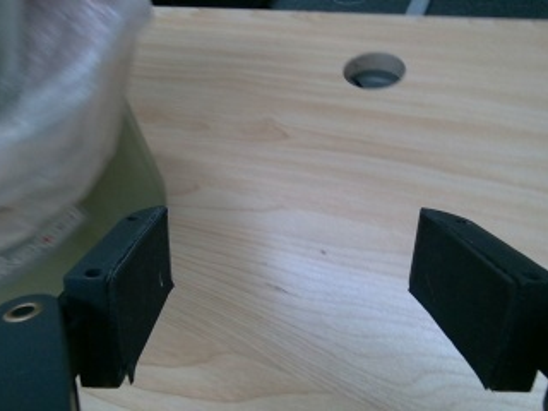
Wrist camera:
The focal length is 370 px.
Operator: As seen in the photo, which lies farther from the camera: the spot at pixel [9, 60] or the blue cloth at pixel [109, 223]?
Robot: The camera can't see the blue cloth from here.
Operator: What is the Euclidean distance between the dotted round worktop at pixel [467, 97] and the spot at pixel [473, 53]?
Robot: I can't spot any dotted round worktop.
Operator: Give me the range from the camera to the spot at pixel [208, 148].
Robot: Approx. 28.7 cm.
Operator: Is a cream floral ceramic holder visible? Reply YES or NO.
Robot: NO.
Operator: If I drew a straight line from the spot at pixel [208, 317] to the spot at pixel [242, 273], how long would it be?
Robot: Approx. 3.2 cm.
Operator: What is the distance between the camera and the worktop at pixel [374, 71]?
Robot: Approx. 31.2 cm.
